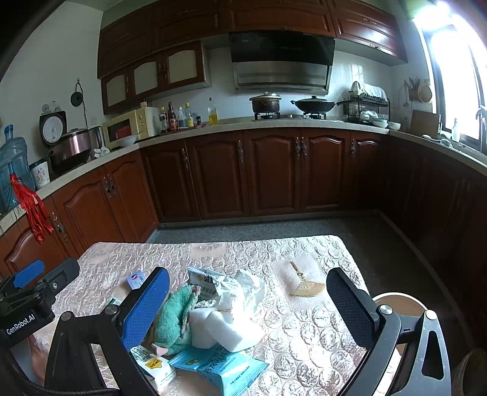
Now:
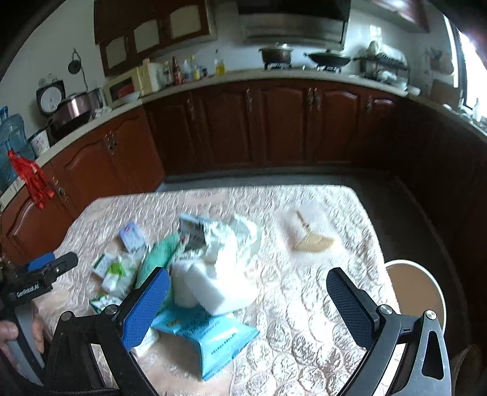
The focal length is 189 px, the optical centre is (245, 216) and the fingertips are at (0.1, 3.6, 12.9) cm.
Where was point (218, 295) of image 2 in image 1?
[236, 336]
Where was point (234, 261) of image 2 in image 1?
[242, 308]
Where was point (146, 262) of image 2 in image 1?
[163, 310]
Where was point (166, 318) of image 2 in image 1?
[185, 358]
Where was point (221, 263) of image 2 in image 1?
[234, 310]
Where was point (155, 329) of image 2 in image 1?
[173, 366]
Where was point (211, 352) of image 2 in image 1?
[230, 382]
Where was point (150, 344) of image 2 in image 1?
[169, 381]
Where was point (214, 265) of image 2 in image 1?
[230, 312]
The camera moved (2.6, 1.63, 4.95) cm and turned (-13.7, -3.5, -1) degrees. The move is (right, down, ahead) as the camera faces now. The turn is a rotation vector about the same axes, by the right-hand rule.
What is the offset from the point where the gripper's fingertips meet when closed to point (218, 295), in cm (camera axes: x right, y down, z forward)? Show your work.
Same point in image 1: (236, 336)
Lens distortion: large, but it has little effect on this depth
Without the rotation = (236, 336) rotated by (13.7, 3.5, 1) degrees = (246, 280)
Disparity in x = 246 - 218 = 28 px
Pixels from centre = 246 - 245 = 1 px
Depth = (focal length · move right - pixels from centre · move ahead) / disparity = (189 · 2.6 - 1 · 4.95) / 28 = (491.4 - 4.95) / 28 = 486.45 / 28 = 17.4 cm
Right of the camera ≈ -2.7 cm
Down from the camera ≈ 7.9 cm
From the fingertips = (right, down, depth) - fingertips = (-2.7, 7.9, 17.4) - (0.1, 3.6, 12.9) = (-2.8, 4.3, 4.5) cm
Between the fingers? no
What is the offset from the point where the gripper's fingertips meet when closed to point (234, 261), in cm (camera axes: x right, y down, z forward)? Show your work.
Same point in image 1: (242, 308)
Lens distortion: small
Without the rotation = (242, 308) rotated by (13.7, 3.5, 1) degrees = (252, 257)
Disparity in x = 252 - 234 = 18 px
Pixels from centre = 252 - 245 = 7 px
Depth = (focal length · move right - pixels from centre · move ahead) / disparity = (189 · 2.6 - 7 · 4.95) / 18 = (491.4 - 34.65) / 18 = 456.75 / 18 = 25.4 cm
Right of the camera ≈ -1.5 cm
Down from the camera ≈ 6.2 cm
From the fingertips = (right, down, depth) - fingertips = (-1.5, 6.2, 25.4) - (0.1, 3.6, 12.9) = (-1.6, 2.6, 12.5) cm
Between the fingers? no
